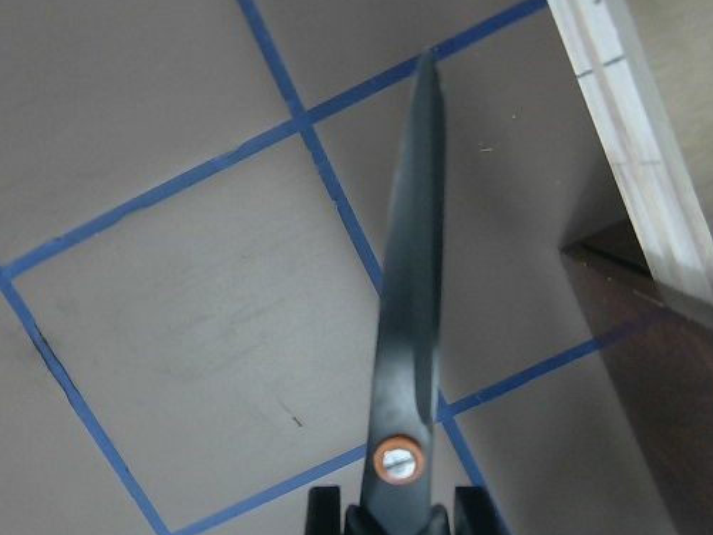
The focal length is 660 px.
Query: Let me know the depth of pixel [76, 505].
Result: about 19.9 inches
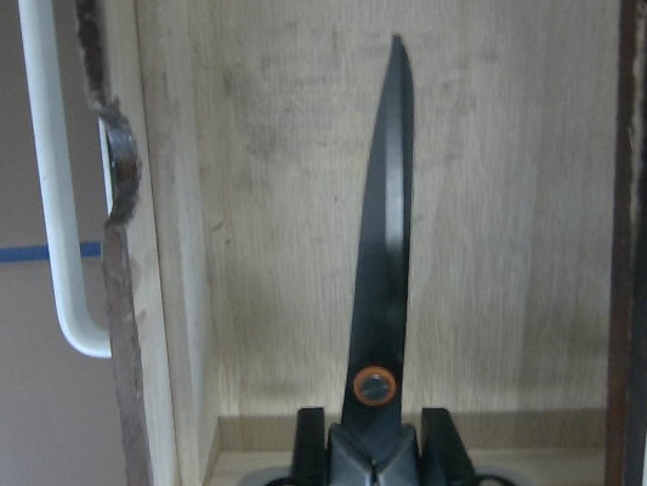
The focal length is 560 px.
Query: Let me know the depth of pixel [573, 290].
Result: about 10.5 inches
